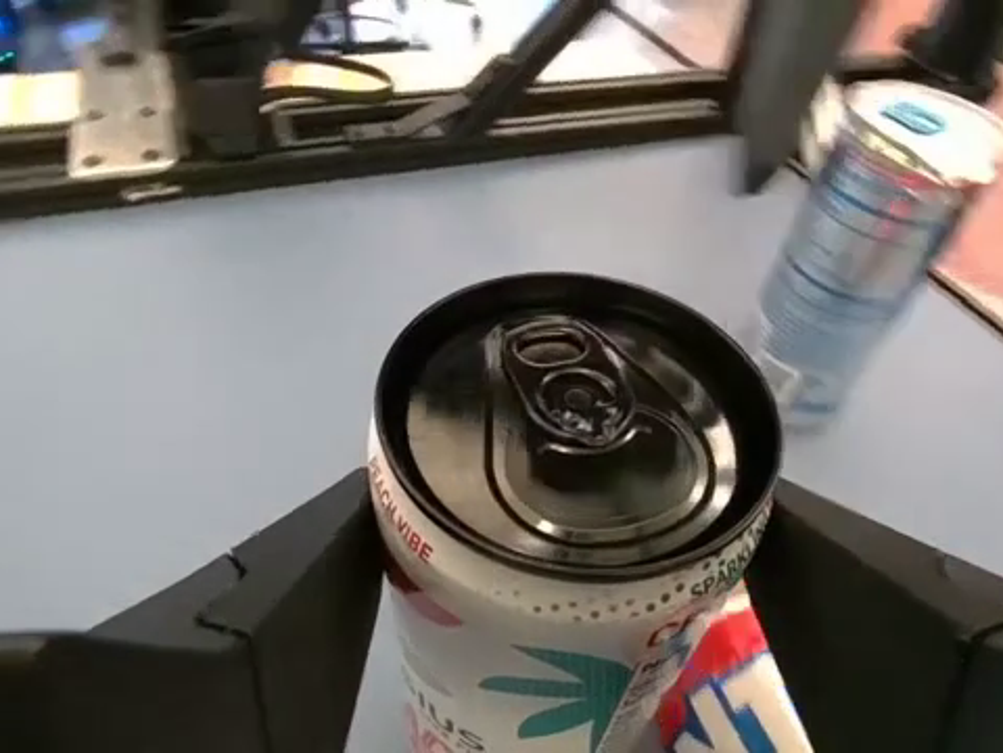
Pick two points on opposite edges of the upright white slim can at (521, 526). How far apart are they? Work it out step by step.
Real size ≈ 4.9 cm
Edge pixels: (384, 540), (770, 503)
Size in pixels = √((770 − 384)² + (540 − 503)²) = 388 px
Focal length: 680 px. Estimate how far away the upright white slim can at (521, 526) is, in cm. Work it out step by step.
Distance from the camera = focal length × real size ÷ size in pixels = 680 × 4.9 ÷ 388 = 8.6 cm
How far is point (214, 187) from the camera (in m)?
0.402
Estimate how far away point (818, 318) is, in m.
0.265
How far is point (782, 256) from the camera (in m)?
0.262
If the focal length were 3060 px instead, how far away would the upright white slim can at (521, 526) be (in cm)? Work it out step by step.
Distance from the camera = focal length × real size ÷ size in pixels = 3060 × 4.9 ÷ 388 = 38.6 cm
